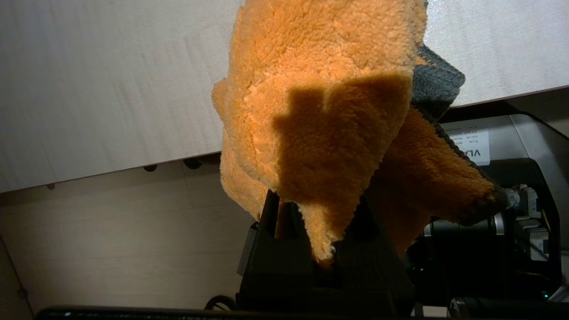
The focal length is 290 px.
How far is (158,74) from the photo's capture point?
0.191 m

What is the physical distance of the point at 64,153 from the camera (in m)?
0.233

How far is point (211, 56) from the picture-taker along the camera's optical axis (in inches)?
6.94

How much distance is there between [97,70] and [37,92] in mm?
67

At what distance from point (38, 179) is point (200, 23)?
0.675ft

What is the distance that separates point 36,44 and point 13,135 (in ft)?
0.285

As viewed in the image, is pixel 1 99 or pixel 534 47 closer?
pixel 534 47

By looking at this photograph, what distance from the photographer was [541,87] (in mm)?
131

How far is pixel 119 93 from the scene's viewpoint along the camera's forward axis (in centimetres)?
20.4

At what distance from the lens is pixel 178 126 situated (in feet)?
0.636

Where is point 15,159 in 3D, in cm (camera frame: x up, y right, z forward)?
(0.4, -23.9, 25.3)

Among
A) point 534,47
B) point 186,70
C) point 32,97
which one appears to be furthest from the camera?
point 32,97

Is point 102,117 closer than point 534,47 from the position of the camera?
No

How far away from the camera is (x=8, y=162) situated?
0.845ft

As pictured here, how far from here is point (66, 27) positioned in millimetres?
205

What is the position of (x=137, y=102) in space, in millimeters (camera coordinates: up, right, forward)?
(43, -104, 201)

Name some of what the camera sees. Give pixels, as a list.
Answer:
- white sticker (466,147)

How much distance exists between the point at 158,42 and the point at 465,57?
0.176 metres
